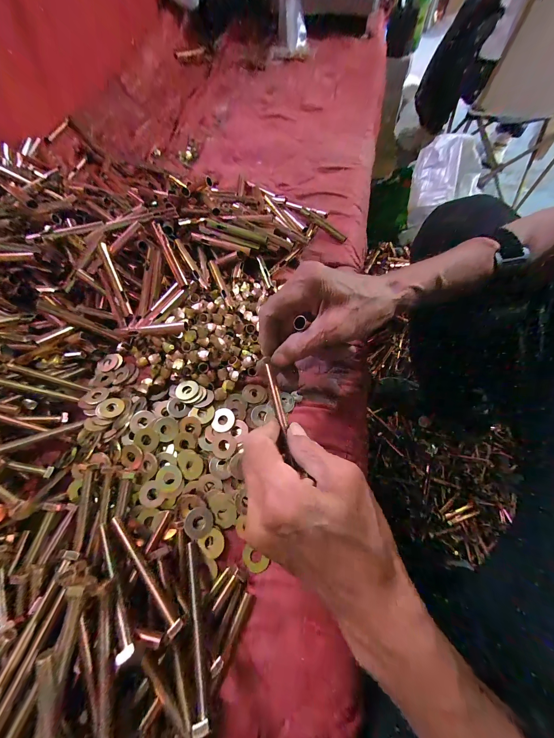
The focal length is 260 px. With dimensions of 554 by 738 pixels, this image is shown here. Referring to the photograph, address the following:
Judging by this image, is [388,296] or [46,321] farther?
[46,321]

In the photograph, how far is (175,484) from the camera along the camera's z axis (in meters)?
0.249

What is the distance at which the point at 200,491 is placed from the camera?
9.83 inches

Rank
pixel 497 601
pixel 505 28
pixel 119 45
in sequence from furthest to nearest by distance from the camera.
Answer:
pixel 505 28, pixel 119 45, pixel 497 601

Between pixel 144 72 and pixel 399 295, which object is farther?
pixel 144 72

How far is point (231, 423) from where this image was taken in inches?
10.61

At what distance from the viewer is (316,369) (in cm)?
29.8

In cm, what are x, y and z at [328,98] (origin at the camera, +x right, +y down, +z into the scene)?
(15.8, -83.3, 80.2)

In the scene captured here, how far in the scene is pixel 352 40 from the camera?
696mm

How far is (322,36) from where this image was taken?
658 millimetres

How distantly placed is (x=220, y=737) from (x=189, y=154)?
759 millimetres

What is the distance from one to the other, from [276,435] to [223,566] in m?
0.143

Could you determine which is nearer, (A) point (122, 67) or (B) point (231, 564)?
(B) point (231, 564)

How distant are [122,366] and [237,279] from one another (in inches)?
7.16

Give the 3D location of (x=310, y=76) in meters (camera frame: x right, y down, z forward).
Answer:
(0.091, -0.809, 0.718)

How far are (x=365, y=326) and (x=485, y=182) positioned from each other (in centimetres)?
144.0

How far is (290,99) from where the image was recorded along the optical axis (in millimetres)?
798

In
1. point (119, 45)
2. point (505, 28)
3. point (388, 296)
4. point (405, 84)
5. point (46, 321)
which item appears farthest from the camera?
point (405, 84)

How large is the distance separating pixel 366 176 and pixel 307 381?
420 millimetres

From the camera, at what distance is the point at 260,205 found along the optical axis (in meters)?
0.391

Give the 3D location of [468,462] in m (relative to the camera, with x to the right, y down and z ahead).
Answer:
(0.443, 0.216, 0.600)

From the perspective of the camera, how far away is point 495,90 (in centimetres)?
77.0

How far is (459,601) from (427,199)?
2.963 ft
